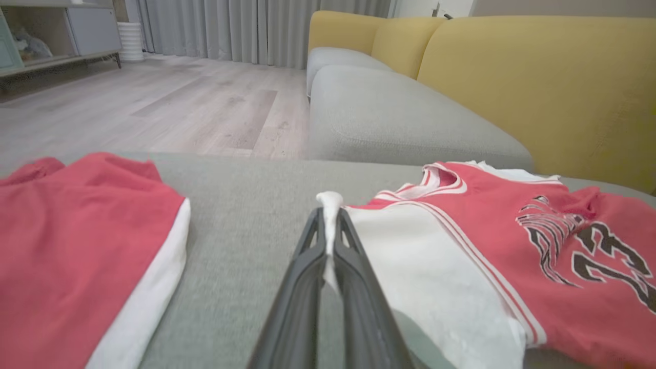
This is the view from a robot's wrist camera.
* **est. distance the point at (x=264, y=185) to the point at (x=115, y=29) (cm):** 285
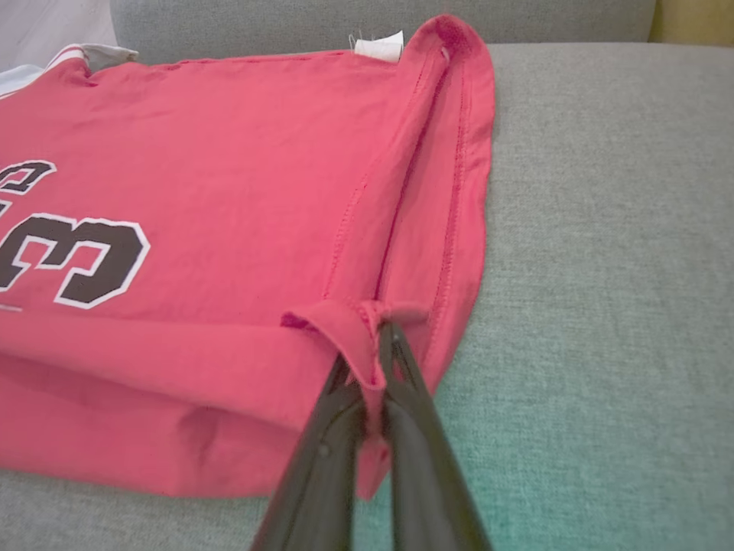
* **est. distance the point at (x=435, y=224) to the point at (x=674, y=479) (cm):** 12
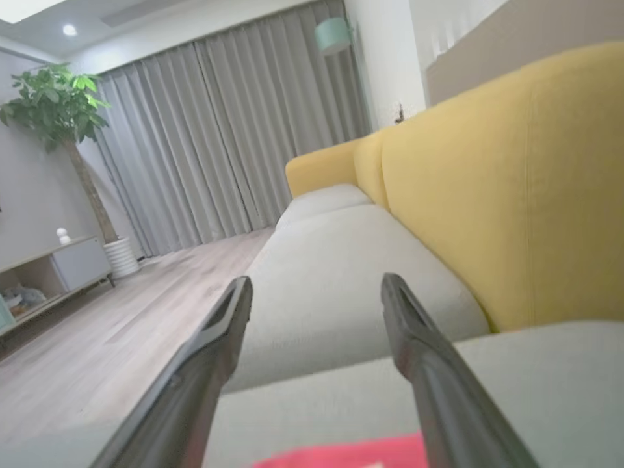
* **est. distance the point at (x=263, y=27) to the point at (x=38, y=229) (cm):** 278
